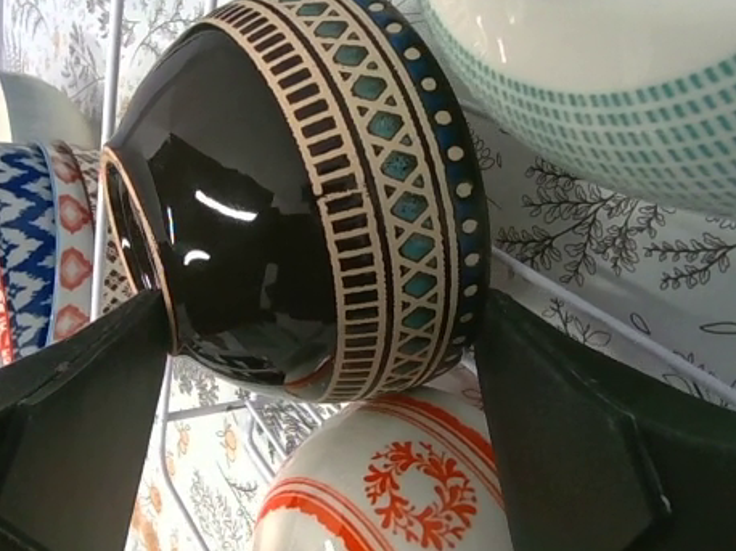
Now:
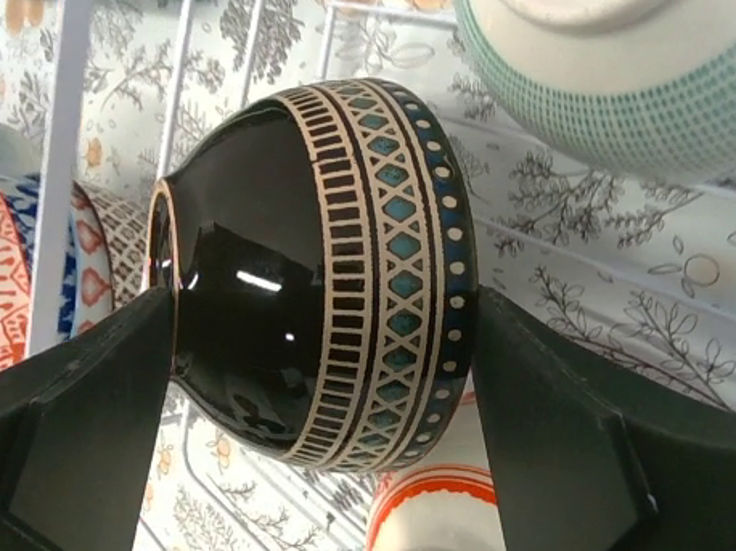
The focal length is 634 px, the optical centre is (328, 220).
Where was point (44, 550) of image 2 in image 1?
on the gripper
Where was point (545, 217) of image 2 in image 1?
[567, 234]
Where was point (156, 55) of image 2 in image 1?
[174, 6]
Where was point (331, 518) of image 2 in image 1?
hidden
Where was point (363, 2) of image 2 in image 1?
out of view
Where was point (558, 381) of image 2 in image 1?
on the gripper
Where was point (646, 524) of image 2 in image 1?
on the gripper
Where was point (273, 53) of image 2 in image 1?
hidden
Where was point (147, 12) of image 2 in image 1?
out of view
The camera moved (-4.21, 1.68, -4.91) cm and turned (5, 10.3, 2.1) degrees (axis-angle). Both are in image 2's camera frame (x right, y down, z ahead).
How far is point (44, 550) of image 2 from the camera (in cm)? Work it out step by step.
Match in image 1: it moves with the camera, so can't triangulate
Depth by eye: about 8.2 cm
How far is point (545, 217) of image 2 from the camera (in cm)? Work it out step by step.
Match in image 1: (567, 234)
Lens distortion: small
Without the rotation = (567, 234) rotated by (-5, -10.3, -2.1) degrees = (446, 281)
Disparity in x = 446 - 545 = -99 px
Pixels from centre = 446 - 328 = 118 px
Depth = (focal length * move right - pixels from centre * move ahead) / disparity = (634 * (-4.21) - 118 * (-4.91)) / (-99) = (-2669.14 - (-579.38)) / (-99) = -2089.76 / (-99) = 21.1 cm
